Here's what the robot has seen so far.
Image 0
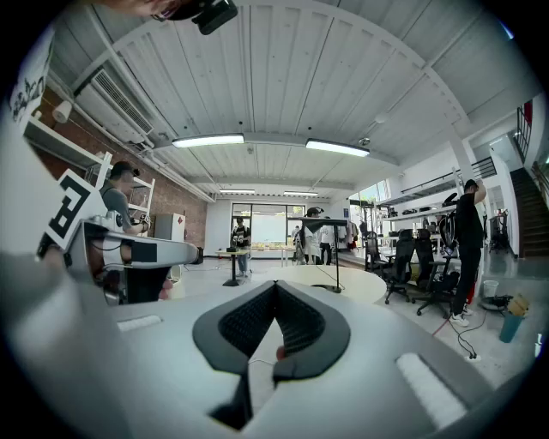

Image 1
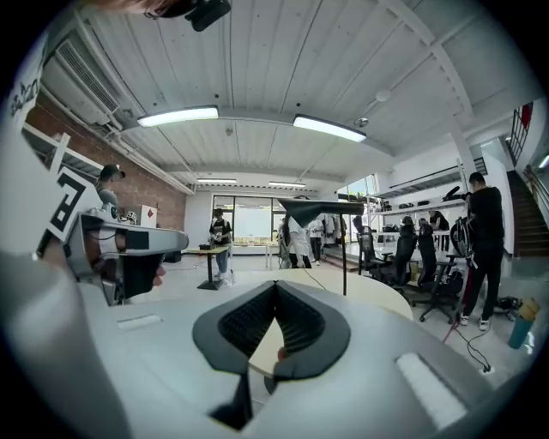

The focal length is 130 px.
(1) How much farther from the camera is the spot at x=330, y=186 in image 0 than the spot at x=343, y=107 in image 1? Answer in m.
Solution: 2.17
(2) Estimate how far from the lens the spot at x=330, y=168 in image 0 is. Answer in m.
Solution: 2.65
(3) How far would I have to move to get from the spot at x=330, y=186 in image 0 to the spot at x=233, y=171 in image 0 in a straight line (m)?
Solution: 2.55
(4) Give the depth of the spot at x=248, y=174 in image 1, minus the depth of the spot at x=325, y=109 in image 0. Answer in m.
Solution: 1.72
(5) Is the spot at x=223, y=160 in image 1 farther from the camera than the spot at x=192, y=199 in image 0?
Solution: no
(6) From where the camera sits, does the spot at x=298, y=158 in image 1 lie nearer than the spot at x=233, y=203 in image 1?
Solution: yes
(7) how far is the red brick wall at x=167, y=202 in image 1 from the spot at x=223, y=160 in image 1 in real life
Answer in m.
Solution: 2.09
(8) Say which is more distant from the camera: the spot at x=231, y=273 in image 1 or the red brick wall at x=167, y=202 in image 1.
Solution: red brick wall at x=167, y=202 in image 1
